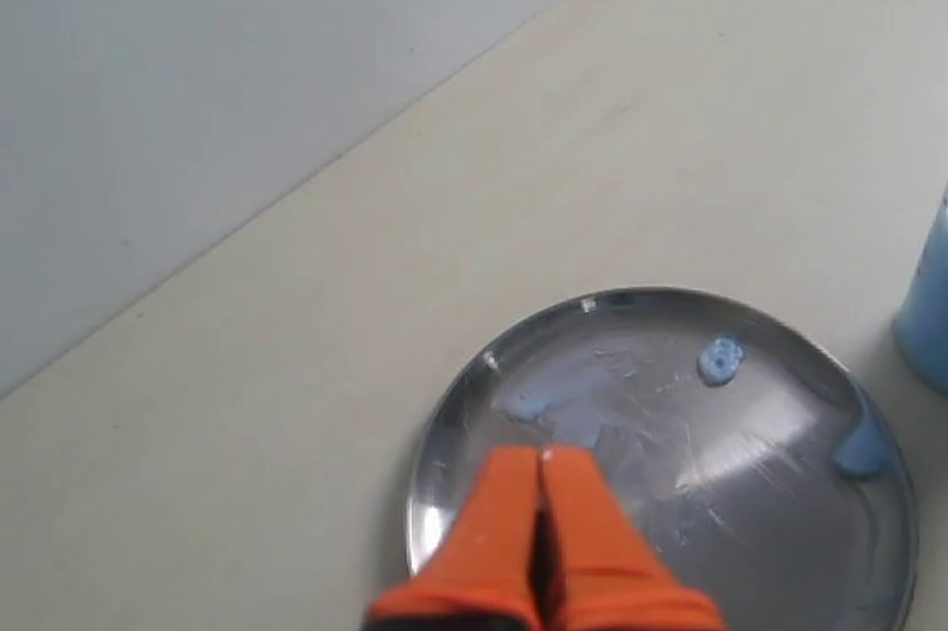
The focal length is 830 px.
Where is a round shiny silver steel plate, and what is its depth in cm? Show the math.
Location: (726, 476)
Edge pixels: (447, 393), (917, 551)
Apparent span = √((917 - 447)² + (551 - 393)²) = 496 px
Actual span ≈ 25.9 cm
Depth = focal length × actual span / apparent span = 830 × 25.9 / 496 = 43.3 cm
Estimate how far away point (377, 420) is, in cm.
50.2
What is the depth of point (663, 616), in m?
0.08
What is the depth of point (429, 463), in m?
0.46
